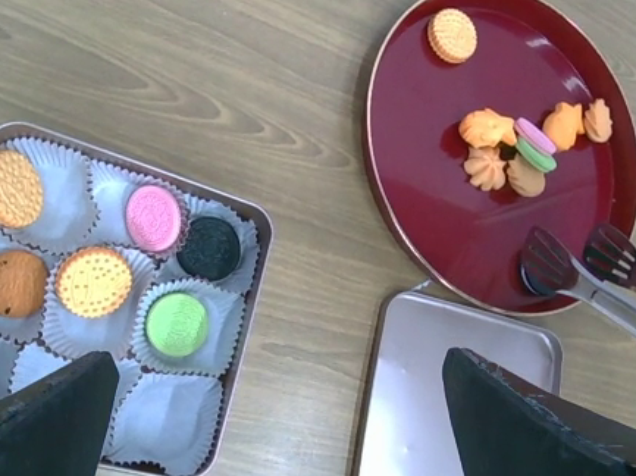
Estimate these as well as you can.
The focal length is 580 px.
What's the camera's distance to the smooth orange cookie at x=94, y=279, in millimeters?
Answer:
About 367mm from the camera.
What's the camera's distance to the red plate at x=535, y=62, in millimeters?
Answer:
About 552mm from the camera.
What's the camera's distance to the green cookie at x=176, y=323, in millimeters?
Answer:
About 394mm from the camera.
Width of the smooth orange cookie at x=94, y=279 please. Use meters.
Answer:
About 0.048m, judging by the image.
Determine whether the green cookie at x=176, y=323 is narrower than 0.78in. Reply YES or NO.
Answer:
NO
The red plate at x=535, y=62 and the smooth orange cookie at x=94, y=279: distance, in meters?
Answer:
Just about 0.462m.
